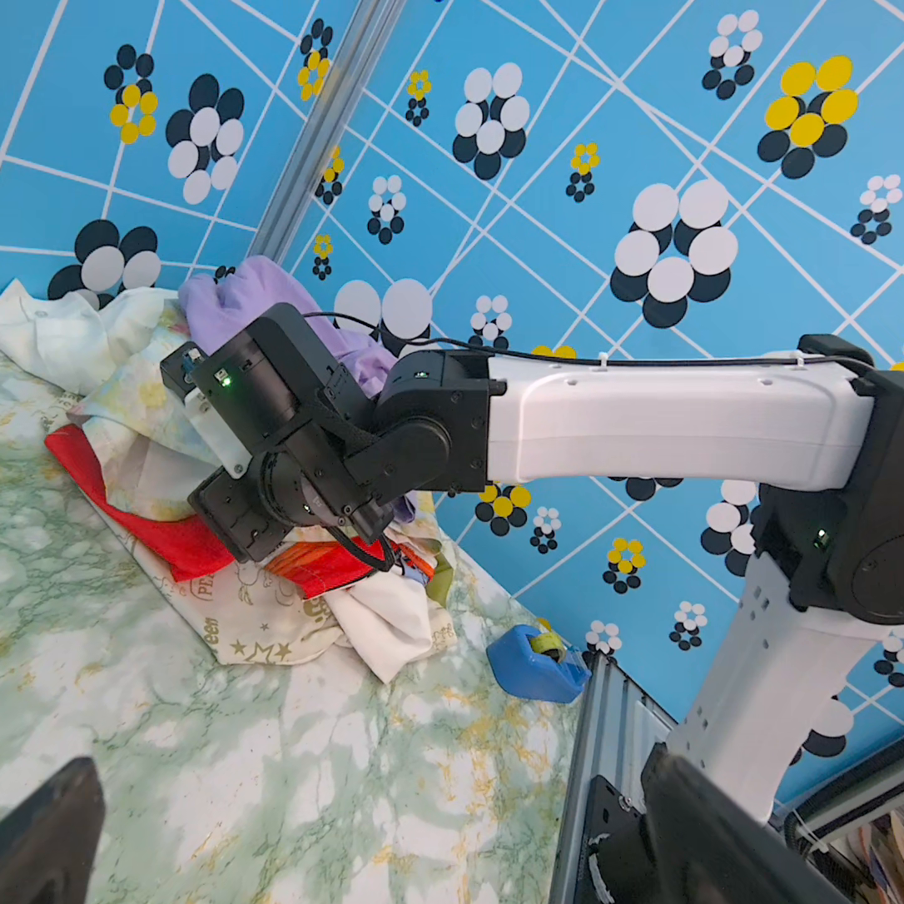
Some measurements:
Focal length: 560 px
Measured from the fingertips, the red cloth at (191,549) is 40.6 cm away.
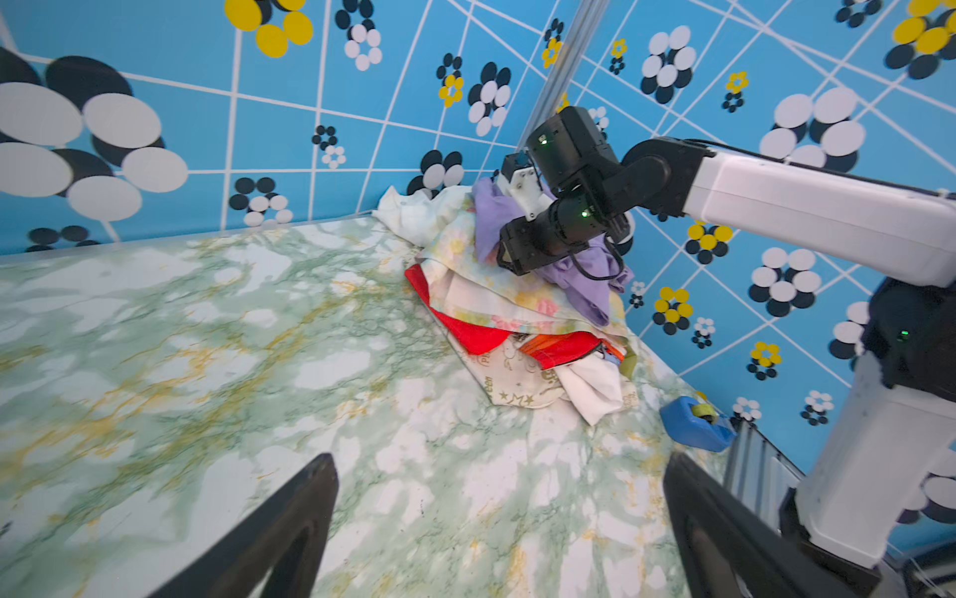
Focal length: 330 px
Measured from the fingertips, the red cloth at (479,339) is 40.0 cm away.
